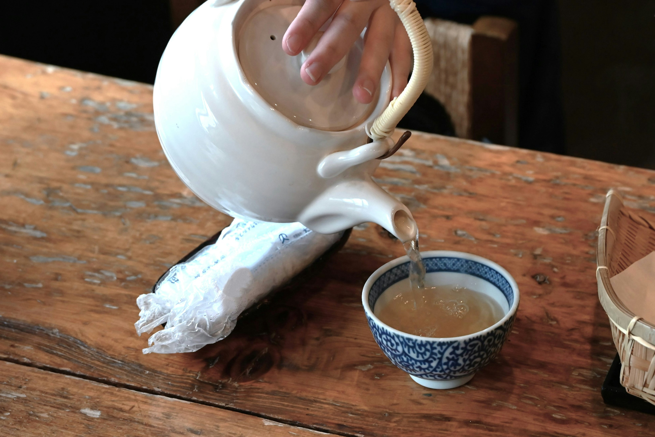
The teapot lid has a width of 4 inches.
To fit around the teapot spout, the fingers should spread 1 inch.
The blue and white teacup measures 3 inches across.
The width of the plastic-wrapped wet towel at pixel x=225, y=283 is 2 inches.
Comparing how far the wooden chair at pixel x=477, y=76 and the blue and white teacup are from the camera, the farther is the wooden chair.
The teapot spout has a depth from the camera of 22 inches.
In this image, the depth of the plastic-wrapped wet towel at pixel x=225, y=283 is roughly 23 inches.
